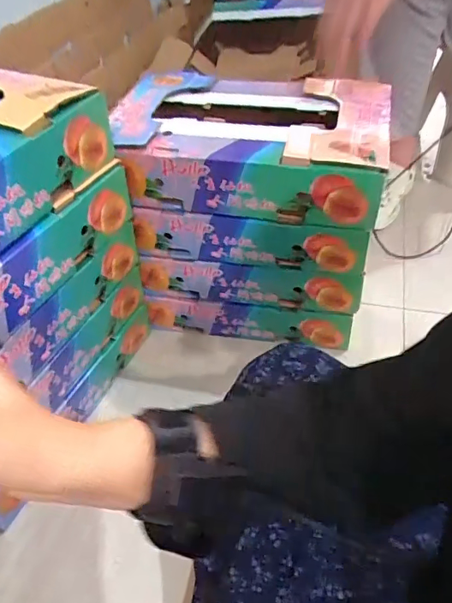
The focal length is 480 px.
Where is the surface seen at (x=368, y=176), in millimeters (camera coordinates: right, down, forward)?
(177, -155, 589)

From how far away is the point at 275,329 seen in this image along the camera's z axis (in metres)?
0.849

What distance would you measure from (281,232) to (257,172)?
10.4 centimetres

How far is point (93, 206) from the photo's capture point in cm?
61.3

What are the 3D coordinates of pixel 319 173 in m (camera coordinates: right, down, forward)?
(0.117, -0.160, 0.595)

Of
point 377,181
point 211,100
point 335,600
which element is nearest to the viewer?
point 335,600

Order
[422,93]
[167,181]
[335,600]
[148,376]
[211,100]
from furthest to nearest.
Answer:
[422,93] → [148,376] → [211,100] → [167,181] → [335,600]

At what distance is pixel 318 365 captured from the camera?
1.758 feet

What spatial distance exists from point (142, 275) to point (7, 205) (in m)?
0.344

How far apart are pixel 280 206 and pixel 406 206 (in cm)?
57.7

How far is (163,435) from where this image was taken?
0.308 metres

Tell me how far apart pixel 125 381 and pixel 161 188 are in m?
0.342

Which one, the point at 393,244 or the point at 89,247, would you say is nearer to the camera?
the point at 89,247

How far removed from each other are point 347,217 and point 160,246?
11.66 inches

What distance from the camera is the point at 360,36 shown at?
689 mm

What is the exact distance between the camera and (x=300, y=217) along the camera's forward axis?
654mm

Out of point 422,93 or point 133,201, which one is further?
point 422,93

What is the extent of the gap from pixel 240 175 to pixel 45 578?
2.003ft

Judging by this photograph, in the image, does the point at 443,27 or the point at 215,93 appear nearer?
the point at 215,93

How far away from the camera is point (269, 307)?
0.819m

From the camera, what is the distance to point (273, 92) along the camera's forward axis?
724mm

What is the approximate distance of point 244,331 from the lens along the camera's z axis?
2.875 ft

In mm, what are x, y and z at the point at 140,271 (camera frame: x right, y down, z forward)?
(-146, -52, 813)
